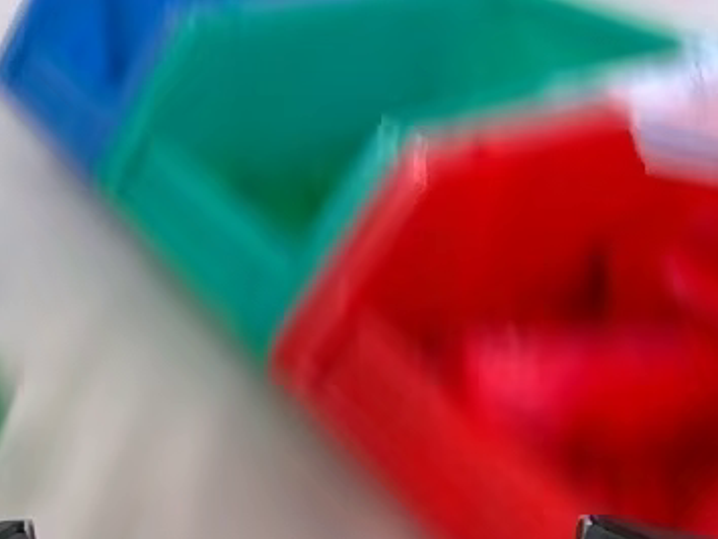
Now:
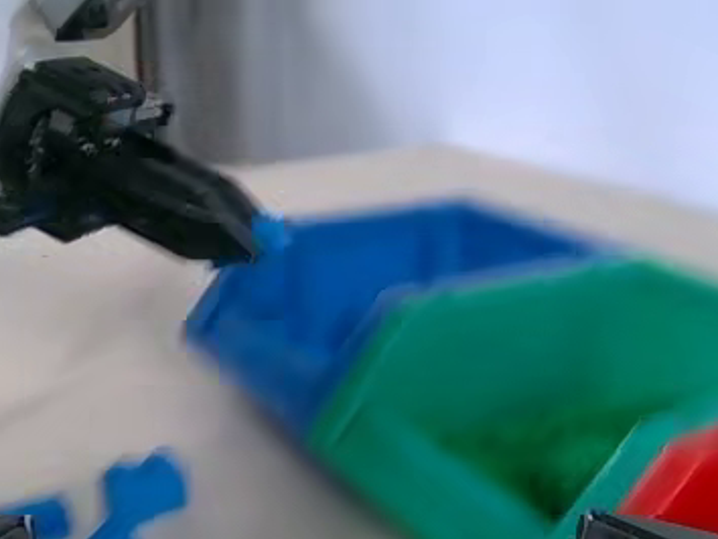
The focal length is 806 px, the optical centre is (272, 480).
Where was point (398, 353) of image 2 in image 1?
[183, 78]
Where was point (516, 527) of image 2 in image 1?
[269, 260]
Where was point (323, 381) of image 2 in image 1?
[110, 117]
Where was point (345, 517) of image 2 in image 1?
[142, 273]
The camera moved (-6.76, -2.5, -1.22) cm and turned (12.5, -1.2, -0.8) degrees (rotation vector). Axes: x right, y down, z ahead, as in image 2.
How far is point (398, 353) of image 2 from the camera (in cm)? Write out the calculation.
In image 1: (183, 78)
Lens distortion: small
Corrected for the turn = (183, 78) rotated by (-12.5, 1.2, 0.8) degrees = (210, 278)
Disparity in x = 210 - 398 = -188 px
Pixels from centre = 210 - 272 = -62 px
Depth = (focal length * move right - pixels from centre * move ahead) / disparity = (806 * (-6.76) - (-62) * (-1.22)) / (-188) = (-5448.56 - 75.64) / (-188) = -5524.2 / (-188) = 29.4 cm
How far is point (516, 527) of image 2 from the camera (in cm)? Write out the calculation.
In image 1: (269, 260)
Lens distortion: small
Corrected for the turn = (269, 260) rotated by (-12.5, 1.2, 0.8) degrees = (288, 441)
Disparity in x = 288 - 516 = -228 px
Pixels from centre = 288 - 272 = 16 px
Depth = (focal length * move right - pixels from centre * move ahead) / disparity = (806 * (-6.76) - 16 * (-1.22)) / (-228) = (-5448.56 - (-19.52)) / (-228) = -5429.04 / (-228) = 23.8 cm
